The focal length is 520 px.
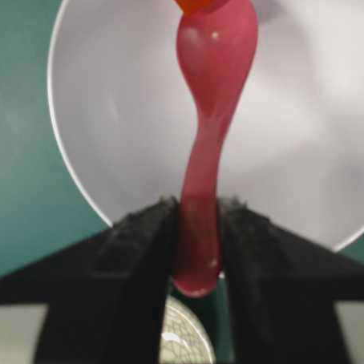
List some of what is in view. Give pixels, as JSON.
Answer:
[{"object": "spoon", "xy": [216, 67]}]

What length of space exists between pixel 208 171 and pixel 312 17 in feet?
0.349

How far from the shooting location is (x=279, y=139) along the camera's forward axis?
25.4cm

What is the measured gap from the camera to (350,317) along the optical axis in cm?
7.5

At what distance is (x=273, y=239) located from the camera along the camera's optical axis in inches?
4.22

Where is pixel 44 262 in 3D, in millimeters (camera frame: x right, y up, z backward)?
(-25, -15, -97)

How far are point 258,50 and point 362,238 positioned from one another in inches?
4.33

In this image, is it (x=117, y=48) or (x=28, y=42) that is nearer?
(x=117, y=48)

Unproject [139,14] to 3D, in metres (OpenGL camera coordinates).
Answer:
(-0.019, 0.074, -0.233)

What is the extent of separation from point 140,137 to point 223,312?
4.52 inches

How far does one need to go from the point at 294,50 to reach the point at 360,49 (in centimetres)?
3.2

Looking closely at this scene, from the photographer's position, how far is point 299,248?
3.97 inches

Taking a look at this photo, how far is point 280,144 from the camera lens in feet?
0.832

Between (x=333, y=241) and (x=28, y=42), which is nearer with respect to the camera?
(x=333, y=241)

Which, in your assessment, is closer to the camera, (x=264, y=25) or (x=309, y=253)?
(x=309, y=253)

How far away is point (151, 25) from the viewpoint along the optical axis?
0.241m

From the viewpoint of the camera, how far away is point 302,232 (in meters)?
0.221

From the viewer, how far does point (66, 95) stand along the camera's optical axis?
224 millimetres
